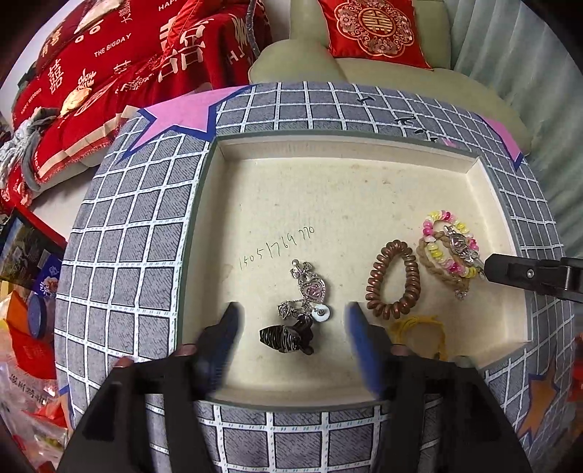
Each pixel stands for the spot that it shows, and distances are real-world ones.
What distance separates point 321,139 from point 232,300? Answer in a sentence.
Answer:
The distance is about 16.0 centimeters.
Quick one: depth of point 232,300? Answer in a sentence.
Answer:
The camera is 16.0 centimeters from point 232,300.
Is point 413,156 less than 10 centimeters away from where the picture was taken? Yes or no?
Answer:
No
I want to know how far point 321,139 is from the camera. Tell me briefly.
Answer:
Roughly 19.1 centimeters from the viewpoint.
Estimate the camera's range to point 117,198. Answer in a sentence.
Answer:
The camera is 20.5 centimeters from point 117,198.
